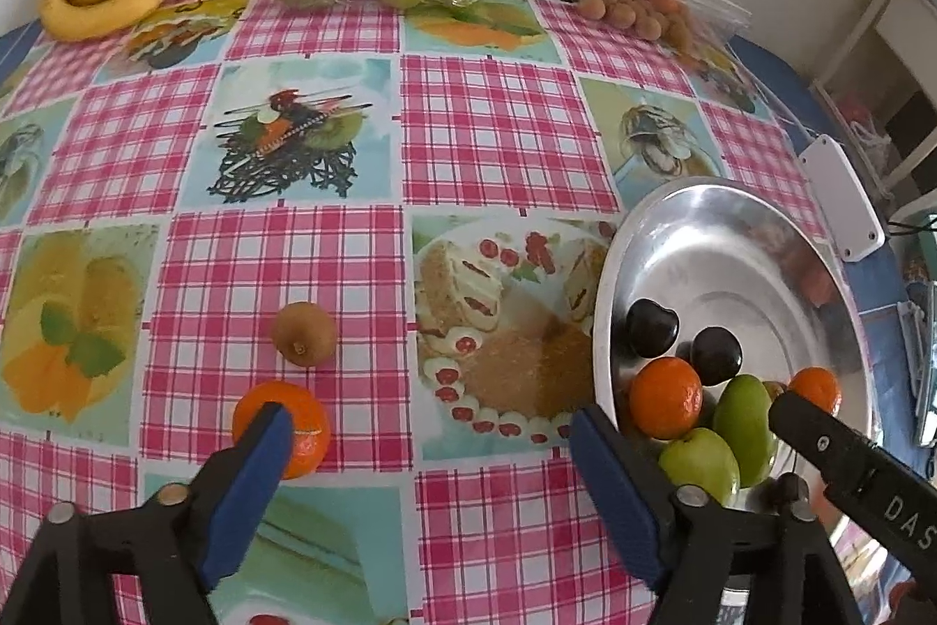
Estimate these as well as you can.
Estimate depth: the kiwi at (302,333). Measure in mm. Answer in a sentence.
The kiwi at (302,333) appears at a camera distance of 159 millimetres.
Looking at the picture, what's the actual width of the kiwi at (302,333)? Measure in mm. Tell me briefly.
The width of the kiwi at (302,333) is 25 millimetres.
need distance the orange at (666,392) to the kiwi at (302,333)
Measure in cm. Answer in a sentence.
Measured point to point, the orange at (666,392) and the kiwi at (302,333) are 15.1 centimetres apart.
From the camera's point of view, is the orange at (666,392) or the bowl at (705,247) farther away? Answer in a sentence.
Of the bowl at (705,247) and the orange at (666,392), the camera is farther from the bowl.
